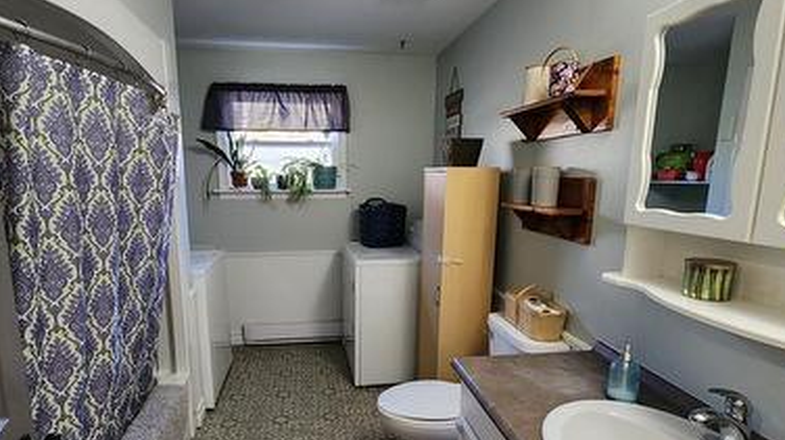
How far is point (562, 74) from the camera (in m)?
1.630
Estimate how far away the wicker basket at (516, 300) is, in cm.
194.9
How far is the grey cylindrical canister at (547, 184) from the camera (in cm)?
173.0
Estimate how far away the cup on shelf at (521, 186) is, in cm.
194.8
